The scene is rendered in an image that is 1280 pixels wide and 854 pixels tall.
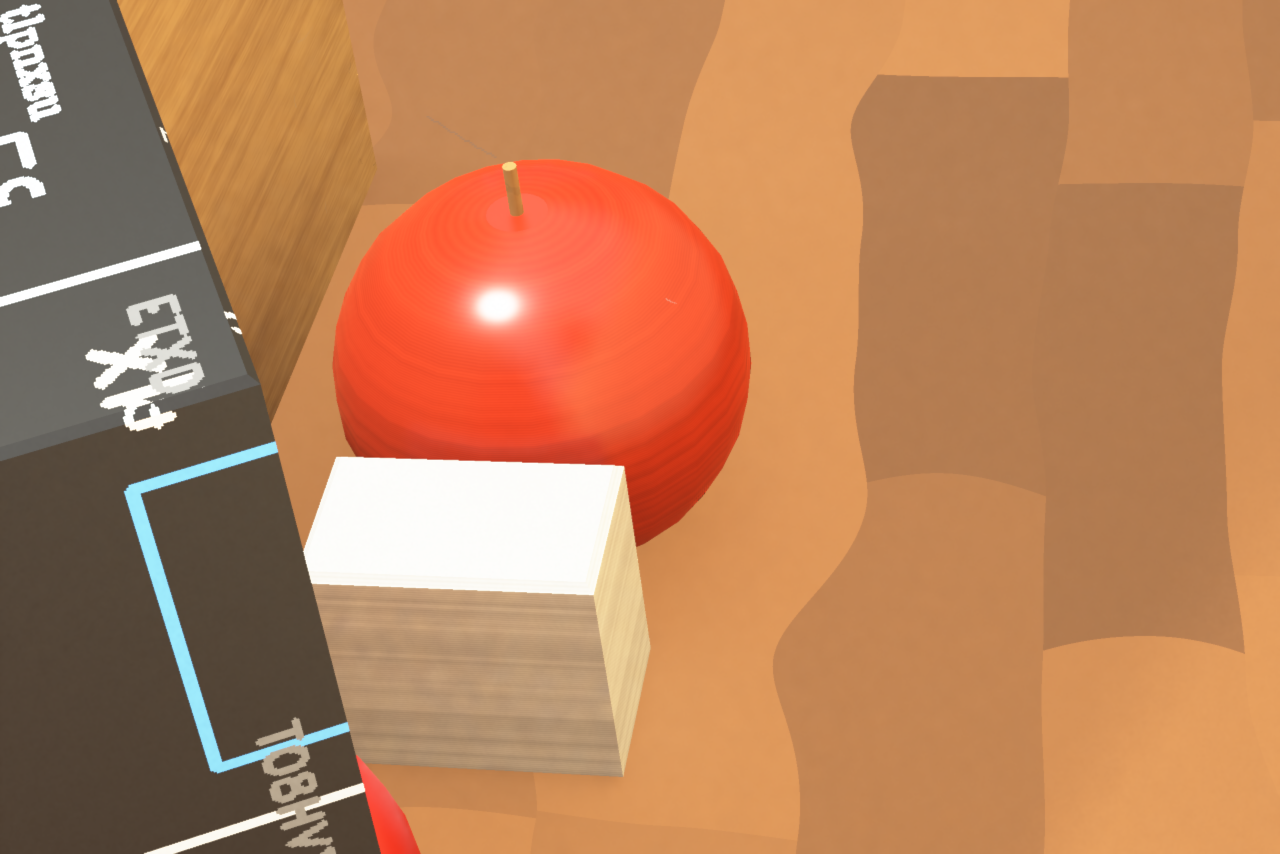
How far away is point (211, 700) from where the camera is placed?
253 mm

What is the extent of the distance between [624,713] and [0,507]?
0.265m

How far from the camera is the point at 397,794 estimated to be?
1.620 feet

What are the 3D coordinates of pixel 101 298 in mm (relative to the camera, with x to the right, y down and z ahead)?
(-47, -11, 243)

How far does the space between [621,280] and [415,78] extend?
7.36 inches

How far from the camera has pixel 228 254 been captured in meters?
0.544

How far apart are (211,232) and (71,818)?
289 mm

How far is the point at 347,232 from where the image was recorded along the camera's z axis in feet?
2.022

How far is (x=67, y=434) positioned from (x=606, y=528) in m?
0.244

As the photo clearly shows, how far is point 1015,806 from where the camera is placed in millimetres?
477

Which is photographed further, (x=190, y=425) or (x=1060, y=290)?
(x=1060, y=290)

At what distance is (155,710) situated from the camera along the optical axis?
0.252 m

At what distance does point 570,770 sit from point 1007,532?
98 mm

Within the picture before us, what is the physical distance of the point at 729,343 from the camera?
1.656 feet

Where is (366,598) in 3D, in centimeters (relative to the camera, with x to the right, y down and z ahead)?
(-4.6, 2.9, 46.9)

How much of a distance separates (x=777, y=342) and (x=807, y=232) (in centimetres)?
3.7

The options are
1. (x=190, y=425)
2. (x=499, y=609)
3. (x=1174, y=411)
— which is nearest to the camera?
(x=190, y=425)

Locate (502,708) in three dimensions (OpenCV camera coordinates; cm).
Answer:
(-2.4, 4.9, 48.2)

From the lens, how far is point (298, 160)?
0.582 meters

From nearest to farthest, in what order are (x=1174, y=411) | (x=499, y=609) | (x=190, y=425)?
(x=190, y=425), (x=499, y=609), (x=1174, y=411)

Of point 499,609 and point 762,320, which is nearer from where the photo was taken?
point 499,609

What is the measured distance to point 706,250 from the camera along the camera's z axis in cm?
51.0

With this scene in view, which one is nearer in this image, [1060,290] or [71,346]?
[71,346]
